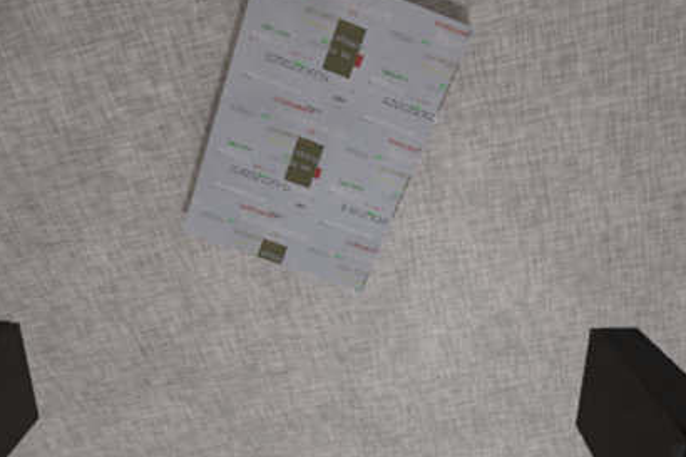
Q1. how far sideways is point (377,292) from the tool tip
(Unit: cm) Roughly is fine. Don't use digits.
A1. right two centimetres

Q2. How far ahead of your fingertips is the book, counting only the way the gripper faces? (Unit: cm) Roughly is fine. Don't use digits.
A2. twenty-one centimetres

